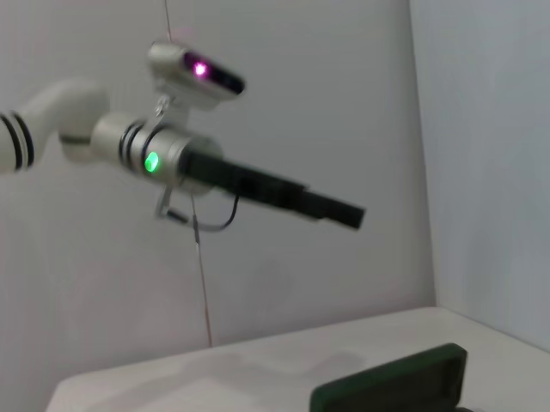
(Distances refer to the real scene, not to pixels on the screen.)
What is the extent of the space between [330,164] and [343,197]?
0.06m

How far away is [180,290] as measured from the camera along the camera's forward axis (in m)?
0.81

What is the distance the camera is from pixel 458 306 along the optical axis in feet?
2.76

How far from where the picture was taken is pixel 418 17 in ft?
2.67

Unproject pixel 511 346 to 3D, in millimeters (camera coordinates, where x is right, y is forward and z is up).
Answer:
(307, 698, -185)

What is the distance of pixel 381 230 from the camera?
888mm

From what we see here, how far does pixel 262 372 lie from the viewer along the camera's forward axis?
690 millimetres

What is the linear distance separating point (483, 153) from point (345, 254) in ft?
0.91

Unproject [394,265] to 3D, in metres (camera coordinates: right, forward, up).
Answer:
(0.197, 0.901, -0.101)

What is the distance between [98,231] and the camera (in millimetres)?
768

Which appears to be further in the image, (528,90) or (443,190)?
(443,190)

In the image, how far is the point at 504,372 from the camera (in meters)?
0.63

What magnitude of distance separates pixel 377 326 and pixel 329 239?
0.523 ft

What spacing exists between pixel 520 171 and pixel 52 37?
64.6 cm

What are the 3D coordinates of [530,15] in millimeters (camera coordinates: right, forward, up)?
(287, 604, 222)

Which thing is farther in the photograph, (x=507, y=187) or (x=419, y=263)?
(x=419, y=263)

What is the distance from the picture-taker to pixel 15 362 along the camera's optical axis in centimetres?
75.5

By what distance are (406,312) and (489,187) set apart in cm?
27.8

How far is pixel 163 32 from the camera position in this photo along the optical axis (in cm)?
76.0

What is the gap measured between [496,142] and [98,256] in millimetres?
581
